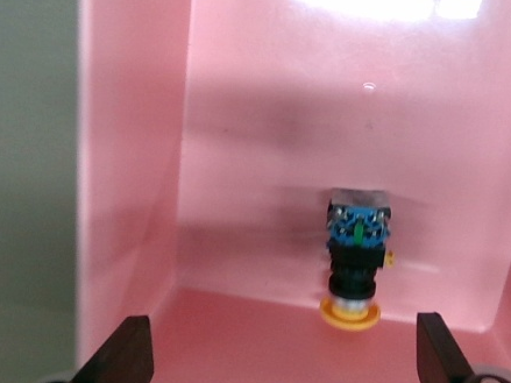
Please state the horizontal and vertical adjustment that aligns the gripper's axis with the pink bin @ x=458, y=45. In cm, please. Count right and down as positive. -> +9.5, -11.3
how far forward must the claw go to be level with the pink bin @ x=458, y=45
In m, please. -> 0.111
